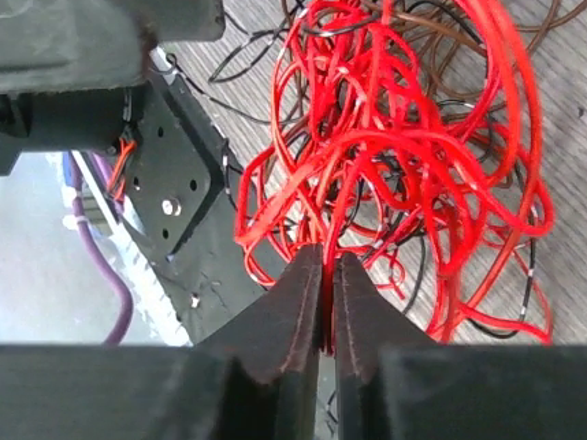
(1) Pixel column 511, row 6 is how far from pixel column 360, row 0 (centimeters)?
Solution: about 4.9 cm
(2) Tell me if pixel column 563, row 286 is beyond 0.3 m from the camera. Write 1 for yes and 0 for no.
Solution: 0
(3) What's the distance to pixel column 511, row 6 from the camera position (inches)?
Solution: about 6.5 in
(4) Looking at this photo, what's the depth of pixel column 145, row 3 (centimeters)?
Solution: about 17.4 cm
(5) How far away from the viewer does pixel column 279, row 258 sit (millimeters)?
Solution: about 245 mm
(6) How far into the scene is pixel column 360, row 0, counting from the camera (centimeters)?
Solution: about 17.4 cm
